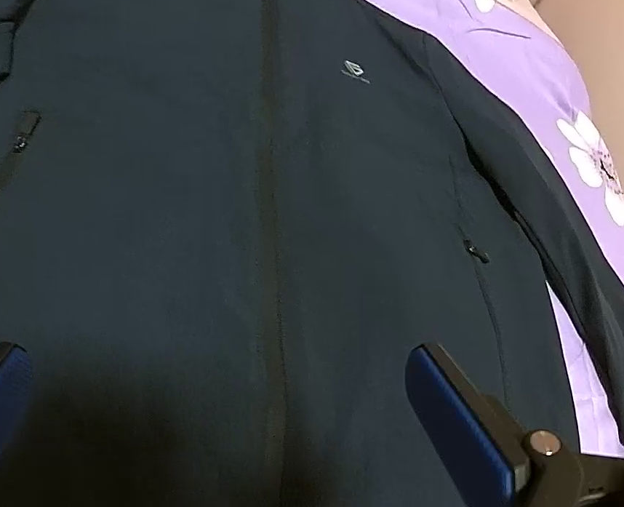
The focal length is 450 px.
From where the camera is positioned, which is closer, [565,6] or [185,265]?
[185,265]

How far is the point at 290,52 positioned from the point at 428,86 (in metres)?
0.159

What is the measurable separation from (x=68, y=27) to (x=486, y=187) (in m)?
0.374

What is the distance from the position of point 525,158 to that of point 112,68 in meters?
0.381

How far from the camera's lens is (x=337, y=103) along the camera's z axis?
0.343 m

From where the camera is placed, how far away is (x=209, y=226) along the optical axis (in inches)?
9.72

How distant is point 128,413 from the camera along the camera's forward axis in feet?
0.581

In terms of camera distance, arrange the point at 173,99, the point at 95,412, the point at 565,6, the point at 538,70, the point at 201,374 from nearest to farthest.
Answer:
the point at 95,412 < the point at 201,374 < the point at 173,99 < the point at 538,70 < the point at 565,6

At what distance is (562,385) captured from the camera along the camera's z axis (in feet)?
0.957

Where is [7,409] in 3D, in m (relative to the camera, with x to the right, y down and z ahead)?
(-0.069, 0.039, 0.083)

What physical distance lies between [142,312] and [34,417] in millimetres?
74

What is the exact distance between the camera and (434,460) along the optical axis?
235 millimetres

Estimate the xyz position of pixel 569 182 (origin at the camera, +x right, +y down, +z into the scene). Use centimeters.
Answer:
(36.1, -8.8, 53.5)

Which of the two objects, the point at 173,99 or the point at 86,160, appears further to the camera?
the point at 173,99

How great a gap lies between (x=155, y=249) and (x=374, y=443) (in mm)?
158

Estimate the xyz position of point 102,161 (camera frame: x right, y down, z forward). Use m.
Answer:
(-0.120, -0.053, 0.234)

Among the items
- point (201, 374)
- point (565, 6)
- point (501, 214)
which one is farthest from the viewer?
point (565, 6)

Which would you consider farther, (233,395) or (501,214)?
(501,214)

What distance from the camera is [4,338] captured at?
0.537 feet

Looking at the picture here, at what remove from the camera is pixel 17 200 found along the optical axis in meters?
0.199

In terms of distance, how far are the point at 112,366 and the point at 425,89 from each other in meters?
0.390

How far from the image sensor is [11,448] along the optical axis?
0.144 metres

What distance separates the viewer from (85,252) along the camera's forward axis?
20.5 centimetres
